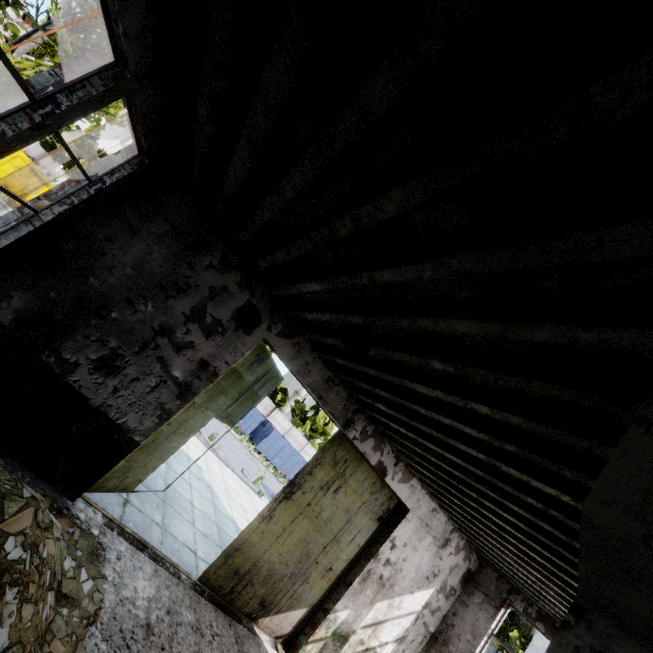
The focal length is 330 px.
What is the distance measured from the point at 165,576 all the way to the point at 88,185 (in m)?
6.31

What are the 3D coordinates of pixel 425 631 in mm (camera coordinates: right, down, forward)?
(2526, 7732, 8289)

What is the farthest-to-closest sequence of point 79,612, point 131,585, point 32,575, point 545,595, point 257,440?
1. point 257,440
2. point 545,595
3. point 131,585
4. point 79,612
5. point 32,575

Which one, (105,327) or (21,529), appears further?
(105,327)

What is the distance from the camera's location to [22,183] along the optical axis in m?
19.6

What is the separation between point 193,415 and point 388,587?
6.13m

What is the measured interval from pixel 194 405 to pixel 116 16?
5.43 metres

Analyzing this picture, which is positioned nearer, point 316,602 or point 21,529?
point 21,529

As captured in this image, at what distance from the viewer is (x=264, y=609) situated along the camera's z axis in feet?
22.2

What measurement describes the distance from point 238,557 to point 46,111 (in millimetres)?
7414

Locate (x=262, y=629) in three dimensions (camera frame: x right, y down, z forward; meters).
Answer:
(-1.32, 6.27, 6.77)

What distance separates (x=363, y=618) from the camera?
7.46 meters

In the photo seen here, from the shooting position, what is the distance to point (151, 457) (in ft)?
20.6

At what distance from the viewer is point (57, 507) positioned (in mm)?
4711

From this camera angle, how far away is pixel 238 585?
6.50 m

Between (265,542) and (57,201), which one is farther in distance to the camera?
(265,542)

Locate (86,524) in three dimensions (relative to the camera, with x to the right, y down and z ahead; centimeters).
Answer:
(-362, 299, 492)

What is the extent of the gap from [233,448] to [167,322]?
1656cm

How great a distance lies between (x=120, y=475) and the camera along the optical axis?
232 inches

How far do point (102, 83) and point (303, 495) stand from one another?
7.23 meters

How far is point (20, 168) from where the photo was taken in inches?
770

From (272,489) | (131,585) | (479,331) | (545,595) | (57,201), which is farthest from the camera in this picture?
(272,489)

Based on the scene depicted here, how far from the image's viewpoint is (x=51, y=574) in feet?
11.6
